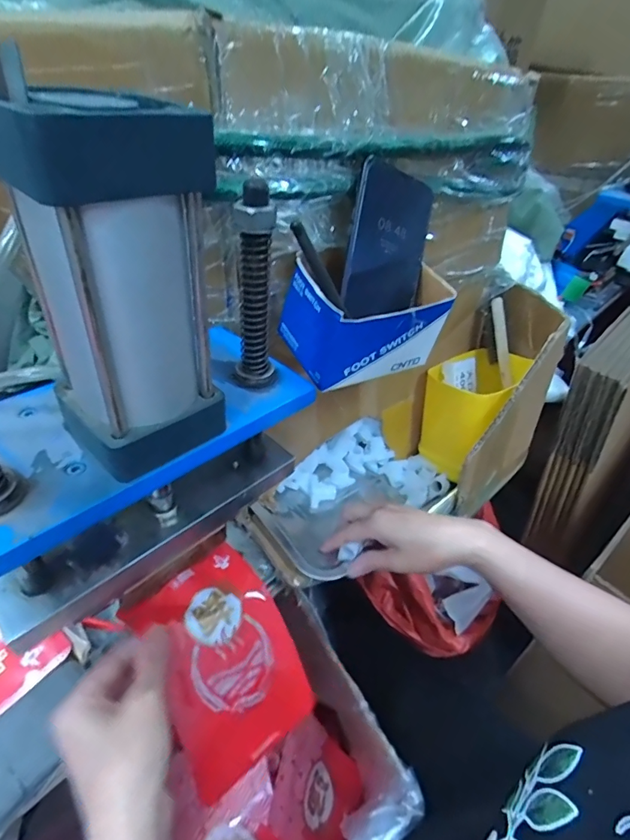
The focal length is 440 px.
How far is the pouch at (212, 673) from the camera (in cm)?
36.2
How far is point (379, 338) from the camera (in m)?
0.34
